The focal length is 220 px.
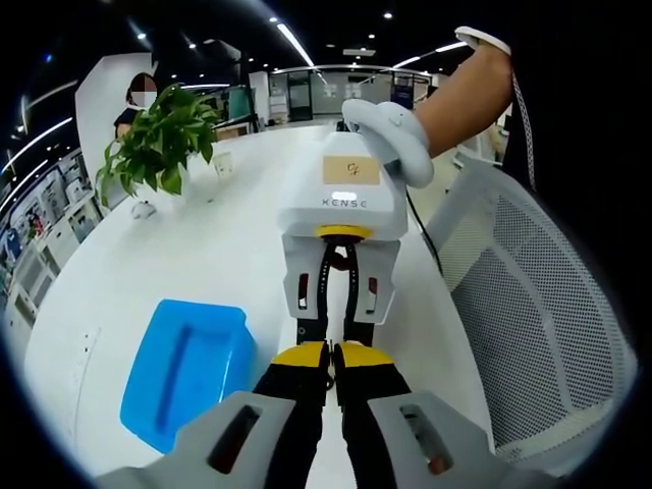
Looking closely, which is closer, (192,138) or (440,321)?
(440,321)

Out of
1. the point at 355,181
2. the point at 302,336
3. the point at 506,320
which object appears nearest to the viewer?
the point at 355,181

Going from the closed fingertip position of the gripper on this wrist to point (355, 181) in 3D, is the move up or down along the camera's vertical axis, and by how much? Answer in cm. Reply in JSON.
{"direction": "up", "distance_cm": 8.6}

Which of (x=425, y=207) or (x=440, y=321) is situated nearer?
(x=440, y=321)

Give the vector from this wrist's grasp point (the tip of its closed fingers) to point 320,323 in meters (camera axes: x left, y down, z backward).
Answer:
(0.011, -0.001, -0.036)

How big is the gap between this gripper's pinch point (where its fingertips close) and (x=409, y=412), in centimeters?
7.1

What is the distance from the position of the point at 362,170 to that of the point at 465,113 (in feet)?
0.601

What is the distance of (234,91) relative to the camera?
1250 millimetres

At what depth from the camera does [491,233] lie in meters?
0.245

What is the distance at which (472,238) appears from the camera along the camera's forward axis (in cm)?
27.9

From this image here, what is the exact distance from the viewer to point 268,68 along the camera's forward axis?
4.405m

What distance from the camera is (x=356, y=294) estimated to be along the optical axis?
152 millimetres

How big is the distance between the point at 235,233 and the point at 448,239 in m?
0.383

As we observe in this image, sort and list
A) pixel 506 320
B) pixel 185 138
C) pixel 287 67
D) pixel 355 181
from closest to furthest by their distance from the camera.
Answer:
pixel 355 181
pixel 506 320
pixel 185 138
pixel 287 67

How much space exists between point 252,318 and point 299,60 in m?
6.635

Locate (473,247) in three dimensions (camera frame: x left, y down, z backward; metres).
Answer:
(-0.217, 0.003, -0.277)

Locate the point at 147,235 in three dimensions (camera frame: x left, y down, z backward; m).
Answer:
(0.468, -0.023, -0.401)

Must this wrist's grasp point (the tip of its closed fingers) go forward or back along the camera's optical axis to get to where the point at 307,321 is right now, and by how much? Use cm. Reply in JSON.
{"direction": "forward", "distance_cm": 3.7}

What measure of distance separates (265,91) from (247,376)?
6737mm

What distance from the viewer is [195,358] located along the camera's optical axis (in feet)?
0.618

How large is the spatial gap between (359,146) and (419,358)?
0.686 ft

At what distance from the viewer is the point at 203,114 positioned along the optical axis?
1.342 feet

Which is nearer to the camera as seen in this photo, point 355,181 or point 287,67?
point 355,181

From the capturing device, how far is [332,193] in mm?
90

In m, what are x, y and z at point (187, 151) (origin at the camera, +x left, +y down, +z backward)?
(0.376, -0.247, -0.437)

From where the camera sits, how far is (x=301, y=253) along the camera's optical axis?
6.05 inches

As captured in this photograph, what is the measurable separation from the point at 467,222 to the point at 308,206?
30.0 centimetres
